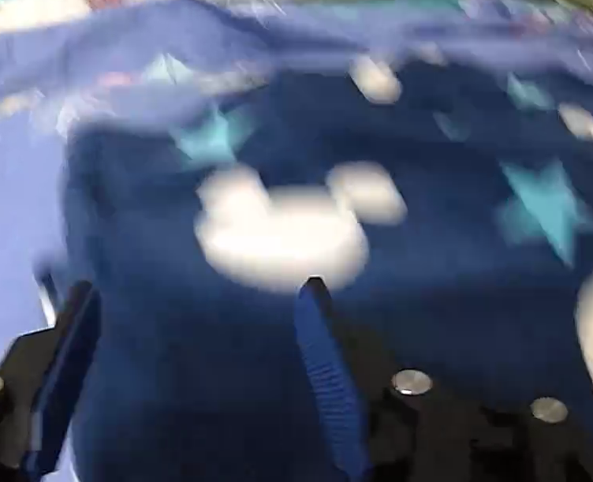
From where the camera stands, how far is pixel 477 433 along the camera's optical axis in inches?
2.99

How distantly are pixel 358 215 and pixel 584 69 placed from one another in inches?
18.36

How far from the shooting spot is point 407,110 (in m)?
0.291

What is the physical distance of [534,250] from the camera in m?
0.200

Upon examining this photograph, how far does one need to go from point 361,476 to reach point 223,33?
2.236 ft

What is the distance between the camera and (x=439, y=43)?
530 millimetres

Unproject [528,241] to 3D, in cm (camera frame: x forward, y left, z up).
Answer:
(20.3, -10.6, -0.4)

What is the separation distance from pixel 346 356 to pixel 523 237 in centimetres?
14.8

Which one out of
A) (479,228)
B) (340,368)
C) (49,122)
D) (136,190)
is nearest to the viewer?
(340,368)

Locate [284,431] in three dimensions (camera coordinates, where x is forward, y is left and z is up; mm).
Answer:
(145, 2, -60)

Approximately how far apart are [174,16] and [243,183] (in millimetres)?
552

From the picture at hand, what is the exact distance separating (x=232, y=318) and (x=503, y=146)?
0.600 feet

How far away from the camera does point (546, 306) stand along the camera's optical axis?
0.179 m

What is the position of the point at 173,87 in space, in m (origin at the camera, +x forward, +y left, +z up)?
(0.444, 0.118, 0.148)

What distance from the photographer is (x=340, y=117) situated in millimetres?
278

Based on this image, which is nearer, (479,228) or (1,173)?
(479,228)

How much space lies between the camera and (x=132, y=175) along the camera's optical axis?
0.245m

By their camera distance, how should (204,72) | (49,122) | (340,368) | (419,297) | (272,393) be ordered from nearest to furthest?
(340,368)
(272,393)
(419,297)
(49,122)
(204,72)

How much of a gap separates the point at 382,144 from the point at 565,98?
0.611 feet

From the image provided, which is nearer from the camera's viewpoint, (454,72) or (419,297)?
(419,297)

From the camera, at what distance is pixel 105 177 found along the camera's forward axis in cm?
24.5

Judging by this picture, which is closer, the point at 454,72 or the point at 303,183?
the point at 303,183

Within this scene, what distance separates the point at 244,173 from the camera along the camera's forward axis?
0.242 m
